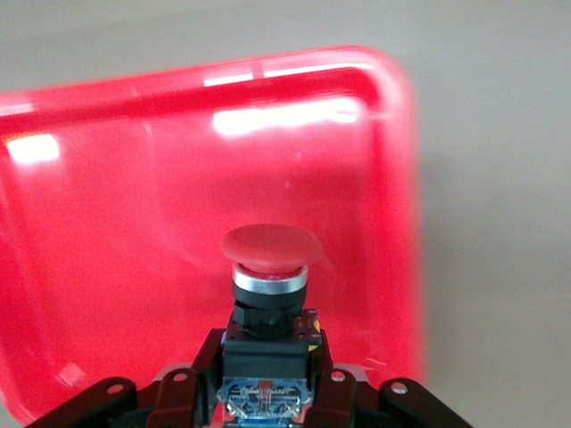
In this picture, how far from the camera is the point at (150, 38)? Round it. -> 24 centimeters.
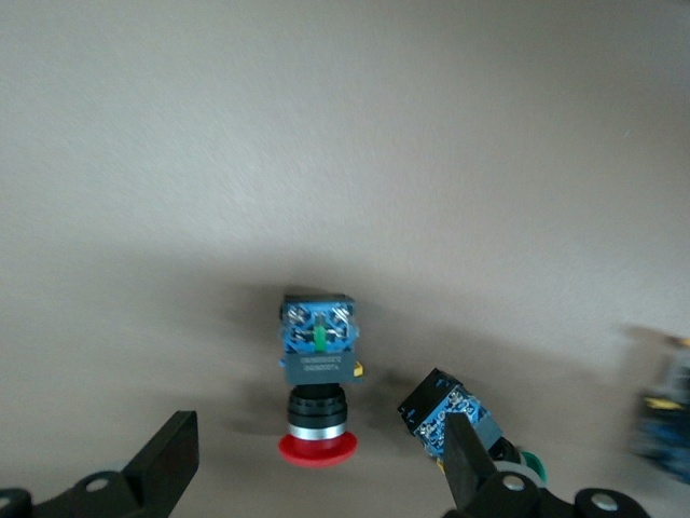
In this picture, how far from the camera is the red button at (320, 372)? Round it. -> 20 centimeters.
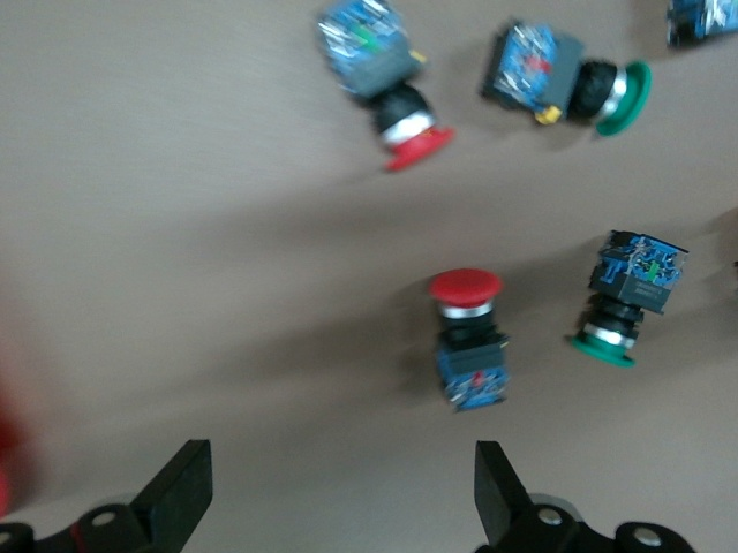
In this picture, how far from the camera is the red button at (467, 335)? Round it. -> 25 centimeters.
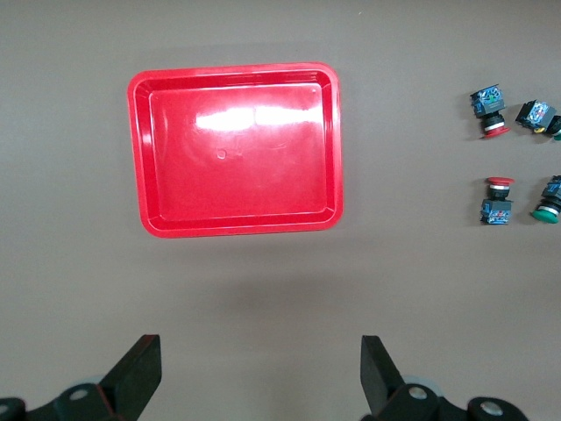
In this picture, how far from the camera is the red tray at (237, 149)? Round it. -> 56 centimeters.
